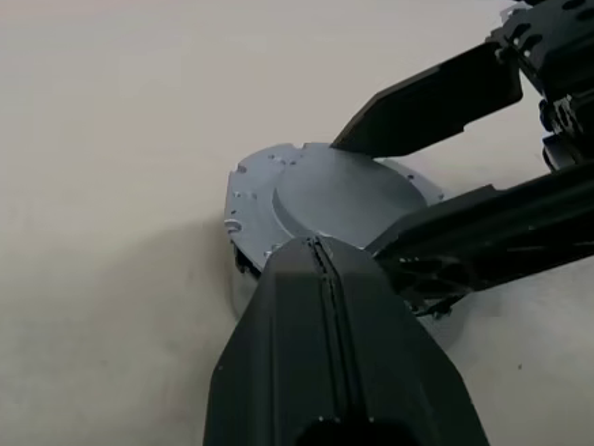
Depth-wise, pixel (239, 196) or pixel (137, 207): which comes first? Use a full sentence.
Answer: Depth-wise, of pixel (239, 196) and pixel (137, 207), the nearer is pixel (239, 196).
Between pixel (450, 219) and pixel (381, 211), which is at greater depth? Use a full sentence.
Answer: In this photo, of pixel (450, 219) and pixel (381, 211), the more distant one is pixel (381, 211).
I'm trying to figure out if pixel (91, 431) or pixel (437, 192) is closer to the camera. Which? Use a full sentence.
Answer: Measured from the camera, the closer of pixel (91, 431) and pixel (437, 192) is pixel (91, 431).
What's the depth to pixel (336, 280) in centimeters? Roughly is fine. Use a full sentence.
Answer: In camera coordinates, pixel (336, 280) has a depth of 8 cm.
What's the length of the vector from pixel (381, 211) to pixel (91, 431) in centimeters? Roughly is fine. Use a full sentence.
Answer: Taking depth into account, pixel (381, 211) and pixel (91, 431) are 11 cm apart.
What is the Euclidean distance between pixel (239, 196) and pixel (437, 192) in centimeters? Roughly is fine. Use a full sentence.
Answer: The vector from pixel (239, 196) to pixel (437, 192) has a length of 7 cm.
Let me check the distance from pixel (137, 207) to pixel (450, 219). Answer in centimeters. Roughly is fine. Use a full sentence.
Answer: Between pixel (137, 207) and pixel (450, 219), the distance is 16 cm.
